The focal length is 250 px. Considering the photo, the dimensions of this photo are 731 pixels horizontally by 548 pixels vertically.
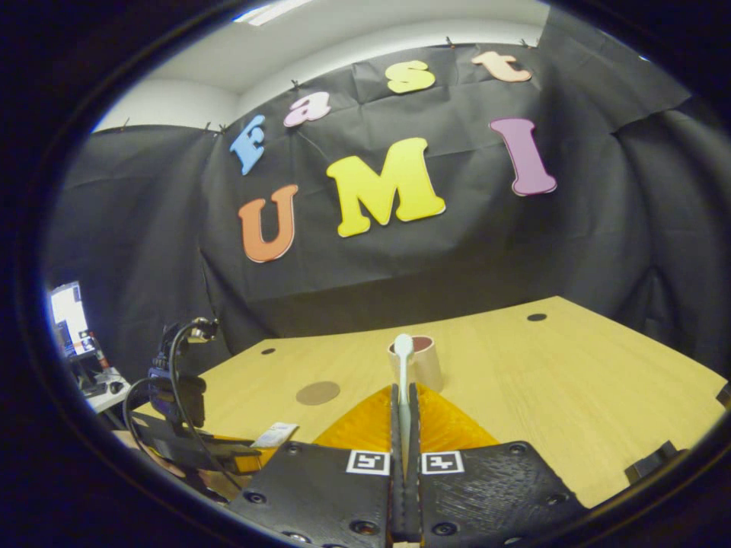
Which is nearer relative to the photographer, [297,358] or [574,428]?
[574,428]

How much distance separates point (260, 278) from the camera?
2.964 ft

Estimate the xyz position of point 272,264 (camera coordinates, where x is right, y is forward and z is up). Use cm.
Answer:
(-35.3, 88.0, 4.2)

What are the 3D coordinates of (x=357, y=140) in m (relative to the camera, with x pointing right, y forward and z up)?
(-0.050, 0.741, 0.530)

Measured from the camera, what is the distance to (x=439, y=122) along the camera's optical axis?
0.641m

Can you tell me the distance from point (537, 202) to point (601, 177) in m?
0.295

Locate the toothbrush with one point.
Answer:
(403, 380)

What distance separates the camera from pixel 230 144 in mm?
946

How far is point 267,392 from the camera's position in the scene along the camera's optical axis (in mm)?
453

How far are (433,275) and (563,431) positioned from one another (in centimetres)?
58.9

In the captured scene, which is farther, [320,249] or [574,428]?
[320,249]

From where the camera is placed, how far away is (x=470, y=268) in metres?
0.664

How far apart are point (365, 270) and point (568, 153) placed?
80.7 centimetres

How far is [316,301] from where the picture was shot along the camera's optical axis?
32.55 inches

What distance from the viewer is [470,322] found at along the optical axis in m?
0.620

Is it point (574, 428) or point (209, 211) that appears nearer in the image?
point (574, 428)

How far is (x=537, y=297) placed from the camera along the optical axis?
0.613m

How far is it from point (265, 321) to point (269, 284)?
0.180 metres
